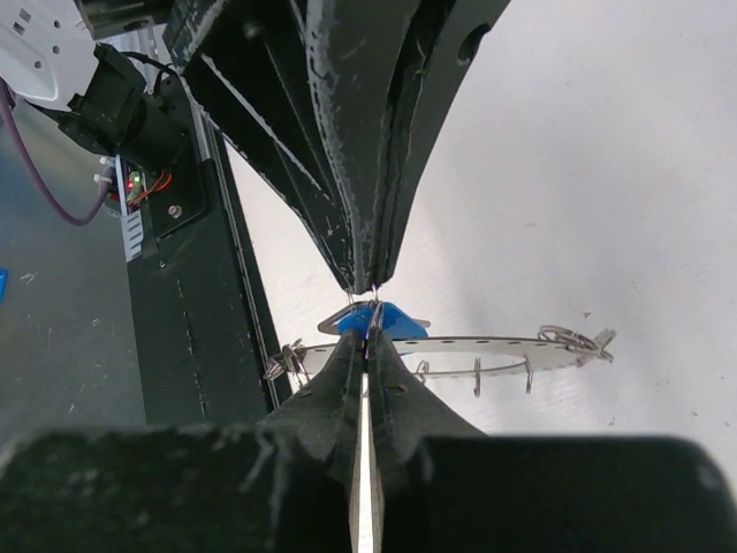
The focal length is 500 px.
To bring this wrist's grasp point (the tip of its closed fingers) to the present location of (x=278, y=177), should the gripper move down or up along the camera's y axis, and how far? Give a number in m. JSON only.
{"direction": "up", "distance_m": 0.047}

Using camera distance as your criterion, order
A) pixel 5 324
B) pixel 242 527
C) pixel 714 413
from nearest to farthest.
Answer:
pixel 242 527 → pixel 714 413 → pixel 5 324

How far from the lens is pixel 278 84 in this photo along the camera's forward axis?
11.9cm

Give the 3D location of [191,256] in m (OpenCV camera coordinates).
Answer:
(-0.177, -0.020, 0.497)

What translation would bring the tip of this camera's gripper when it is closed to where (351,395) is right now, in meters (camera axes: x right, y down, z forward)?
(-0.002, 0.003, -0.055)

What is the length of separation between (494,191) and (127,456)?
387mm

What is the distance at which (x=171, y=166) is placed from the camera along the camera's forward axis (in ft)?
1.751

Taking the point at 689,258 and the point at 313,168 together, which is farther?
the point at 689,258

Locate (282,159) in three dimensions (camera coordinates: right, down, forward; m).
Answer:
(-0.024, -0.033, 0.140)

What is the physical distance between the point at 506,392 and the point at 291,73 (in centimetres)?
29.0

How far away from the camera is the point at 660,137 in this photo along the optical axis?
356 millimetres

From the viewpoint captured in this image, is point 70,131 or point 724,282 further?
point 70,131

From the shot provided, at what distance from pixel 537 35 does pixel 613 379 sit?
287 mm

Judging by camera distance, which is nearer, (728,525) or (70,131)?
(728,525)

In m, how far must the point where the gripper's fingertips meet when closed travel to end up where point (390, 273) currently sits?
0.021

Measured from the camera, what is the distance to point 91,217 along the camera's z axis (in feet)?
1.848

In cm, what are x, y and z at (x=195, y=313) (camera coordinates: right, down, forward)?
(-16.6, 3.6, 47.6)

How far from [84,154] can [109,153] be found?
172mm

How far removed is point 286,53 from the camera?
0.112 meters

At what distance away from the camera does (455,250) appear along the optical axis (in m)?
0.392

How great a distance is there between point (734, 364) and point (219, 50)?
337mm

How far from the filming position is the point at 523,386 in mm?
345

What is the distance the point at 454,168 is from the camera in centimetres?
41.3

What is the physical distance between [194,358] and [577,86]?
0.404 meters

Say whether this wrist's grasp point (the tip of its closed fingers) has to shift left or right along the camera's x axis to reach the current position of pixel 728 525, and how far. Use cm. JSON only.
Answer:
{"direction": "right", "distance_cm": 2.2}

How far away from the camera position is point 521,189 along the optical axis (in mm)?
386

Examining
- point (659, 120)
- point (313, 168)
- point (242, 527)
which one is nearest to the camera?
point (242, 527)
